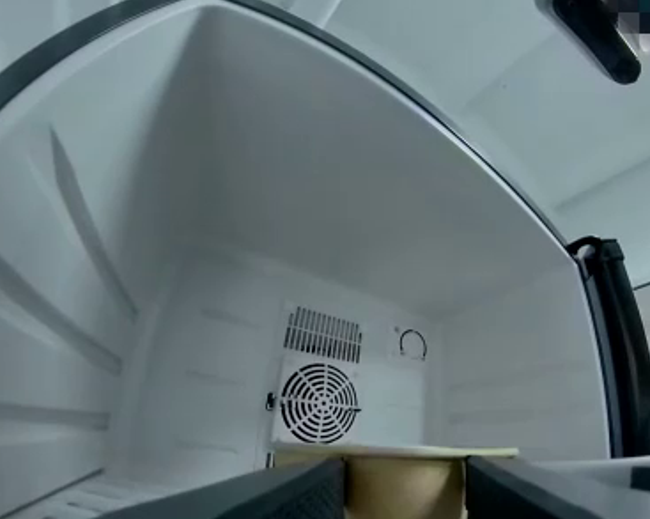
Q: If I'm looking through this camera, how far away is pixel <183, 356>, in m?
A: Looks like 0.223 meters.
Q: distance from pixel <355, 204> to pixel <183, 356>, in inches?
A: ~7.6 inches
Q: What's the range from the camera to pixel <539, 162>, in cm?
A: Maybe 200.0 centimeters.
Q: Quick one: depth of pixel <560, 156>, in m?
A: Pixel <560, 156> sits about 1.869 meters away.
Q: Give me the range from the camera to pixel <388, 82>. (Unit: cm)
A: About 15.1 centimeters from the camera.
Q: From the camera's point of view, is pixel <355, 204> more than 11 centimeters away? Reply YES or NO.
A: YES
